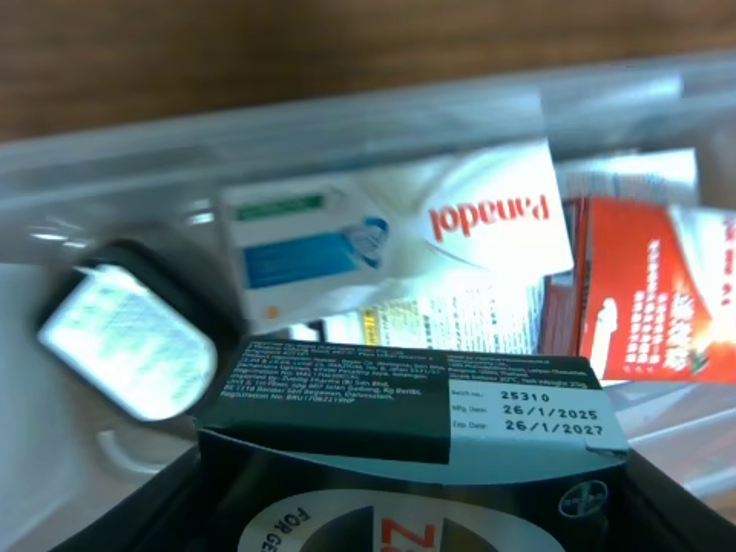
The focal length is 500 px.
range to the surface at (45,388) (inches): 8.5
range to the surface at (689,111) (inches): 10.1
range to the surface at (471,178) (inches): 7.0
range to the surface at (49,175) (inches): 8.4
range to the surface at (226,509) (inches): 3.0
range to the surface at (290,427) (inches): 2.8
